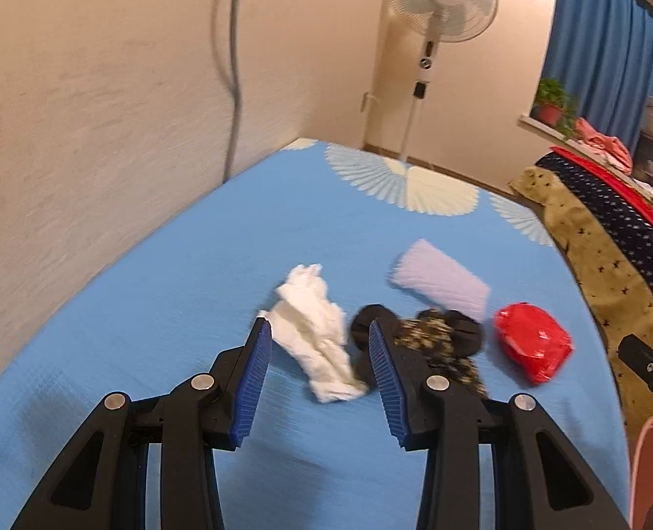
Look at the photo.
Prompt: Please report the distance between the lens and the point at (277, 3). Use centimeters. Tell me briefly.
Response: The point at (277, 3) is at a depth of 25.6 cm.

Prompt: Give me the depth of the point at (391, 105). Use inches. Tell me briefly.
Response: The camera is separated from the point at (391, 105) by 50.9 in.

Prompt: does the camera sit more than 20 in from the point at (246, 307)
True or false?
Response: False.

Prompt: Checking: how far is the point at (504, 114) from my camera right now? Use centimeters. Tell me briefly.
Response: Measured from the camera, the point at (504, 114) is 115.8 cm away.

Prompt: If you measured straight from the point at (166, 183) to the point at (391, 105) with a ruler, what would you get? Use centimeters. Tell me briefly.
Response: The point at (166, 183) and the point at (391, 105) sit about 134.7 cm from each other.

